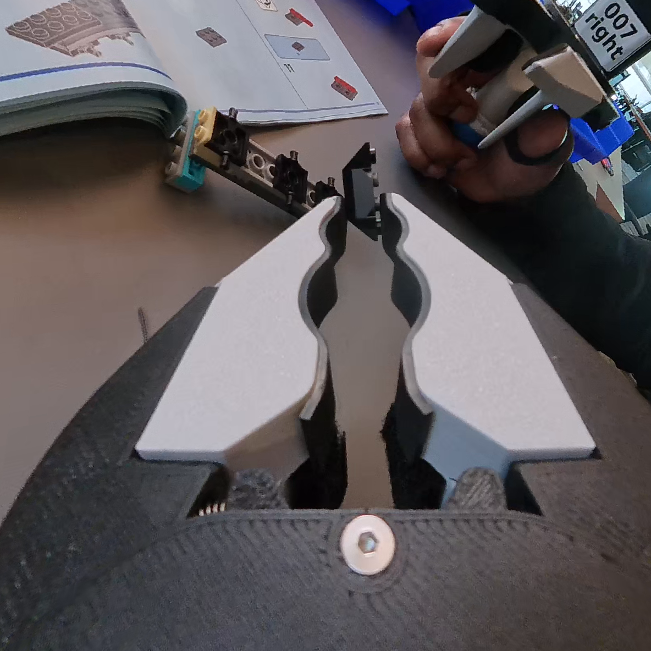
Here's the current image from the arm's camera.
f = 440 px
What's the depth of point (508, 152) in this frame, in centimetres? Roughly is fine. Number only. 25
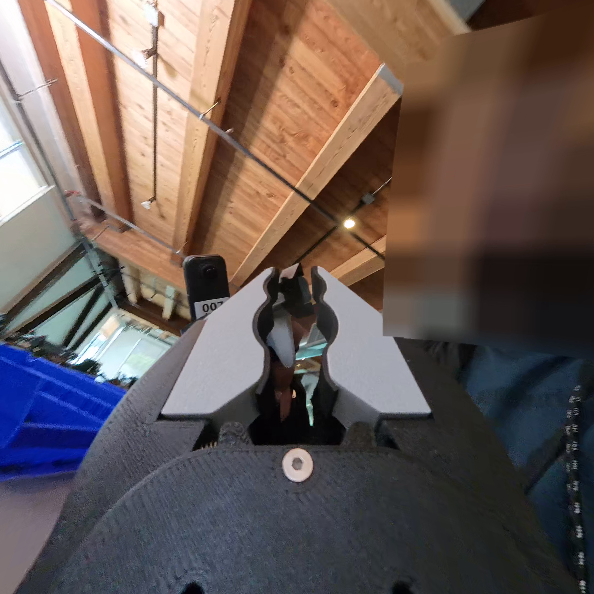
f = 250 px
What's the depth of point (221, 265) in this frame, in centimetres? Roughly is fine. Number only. 28
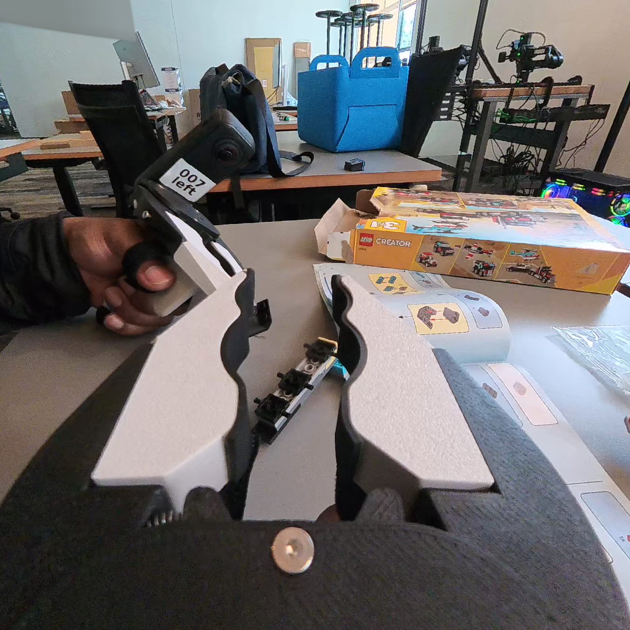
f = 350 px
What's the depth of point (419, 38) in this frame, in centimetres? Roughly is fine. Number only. 296
